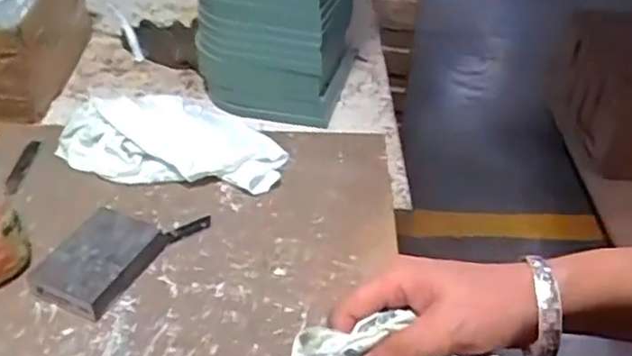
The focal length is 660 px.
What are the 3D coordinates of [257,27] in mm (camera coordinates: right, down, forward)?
(-68, -175, 770)

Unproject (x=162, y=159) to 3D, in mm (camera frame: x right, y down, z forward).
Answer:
(-163, -20, 704)

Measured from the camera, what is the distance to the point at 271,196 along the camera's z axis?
0.69 m

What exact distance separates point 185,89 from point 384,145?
1.008 feet

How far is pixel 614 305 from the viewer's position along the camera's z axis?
36.5 centimetres

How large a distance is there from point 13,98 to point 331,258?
1.449 ft

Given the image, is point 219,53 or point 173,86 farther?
point 173,86

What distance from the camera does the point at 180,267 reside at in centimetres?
60.6

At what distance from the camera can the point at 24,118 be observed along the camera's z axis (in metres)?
0.81

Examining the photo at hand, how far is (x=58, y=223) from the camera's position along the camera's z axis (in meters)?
0.66

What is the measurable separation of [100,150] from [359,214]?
289 mm

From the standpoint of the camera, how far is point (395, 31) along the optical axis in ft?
5.28

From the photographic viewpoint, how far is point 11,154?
2.416ft

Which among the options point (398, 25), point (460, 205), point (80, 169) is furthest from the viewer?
point (460, 205)

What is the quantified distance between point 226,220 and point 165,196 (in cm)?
7.7

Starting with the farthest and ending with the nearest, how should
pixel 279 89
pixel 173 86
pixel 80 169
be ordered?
1. pixel 173 86
2. pixel 279 89
3. pixel 80 169

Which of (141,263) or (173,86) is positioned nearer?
(141,263)

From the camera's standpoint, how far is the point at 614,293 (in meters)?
0.36

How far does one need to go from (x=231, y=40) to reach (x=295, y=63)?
0.09 m

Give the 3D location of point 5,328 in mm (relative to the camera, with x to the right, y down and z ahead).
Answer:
(-255, 124, 545)

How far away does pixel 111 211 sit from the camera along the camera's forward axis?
0.64 meters

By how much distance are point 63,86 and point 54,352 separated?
0.47 m

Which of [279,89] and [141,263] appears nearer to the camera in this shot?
[141,263]
